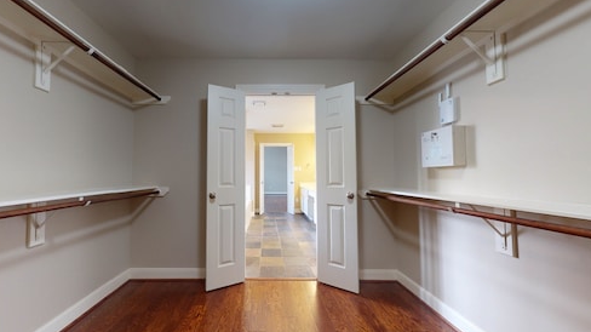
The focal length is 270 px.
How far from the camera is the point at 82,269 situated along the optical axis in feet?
6.36

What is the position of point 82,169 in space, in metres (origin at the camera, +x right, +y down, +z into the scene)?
(-1.65, 0.02, 1.92)

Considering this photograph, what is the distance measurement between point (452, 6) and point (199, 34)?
6.69 ft

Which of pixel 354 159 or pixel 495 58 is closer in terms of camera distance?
pixel 495 58

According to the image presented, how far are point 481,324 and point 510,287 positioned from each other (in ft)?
1.21

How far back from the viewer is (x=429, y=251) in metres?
2.41

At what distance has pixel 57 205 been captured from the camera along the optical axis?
4.62ft

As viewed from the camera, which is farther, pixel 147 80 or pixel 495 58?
pixel 147 80

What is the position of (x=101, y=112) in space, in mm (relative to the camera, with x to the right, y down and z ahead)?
(-1699, -468, 2170)

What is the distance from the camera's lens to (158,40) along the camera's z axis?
2427 millimetres

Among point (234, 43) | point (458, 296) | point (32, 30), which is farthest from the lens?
point (234, 43)

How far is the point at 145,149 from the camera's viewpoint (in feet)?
9.00

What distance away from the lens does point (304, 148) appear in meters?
8.06

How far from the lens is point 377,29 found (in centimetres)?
247

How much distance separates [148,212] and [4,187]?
1479 mm

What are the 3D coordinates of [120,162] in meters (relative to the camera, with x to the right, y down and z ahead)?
(-1.74, -0.03, 2.48)

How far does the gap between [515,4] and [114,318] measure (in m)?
3.15

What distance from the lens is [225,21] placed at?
2.18 meters

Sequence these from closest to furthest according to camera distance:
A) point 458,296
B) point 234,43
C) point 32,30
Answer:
point 32,30
point 458,296
point 234,43

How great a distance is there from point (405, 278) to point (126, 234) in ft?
9.31

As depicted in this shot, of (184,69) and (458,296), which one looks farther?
(184,69)

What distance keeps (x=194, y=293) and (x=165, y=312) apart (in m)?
0.38

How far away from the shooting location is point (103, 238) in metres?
2.21
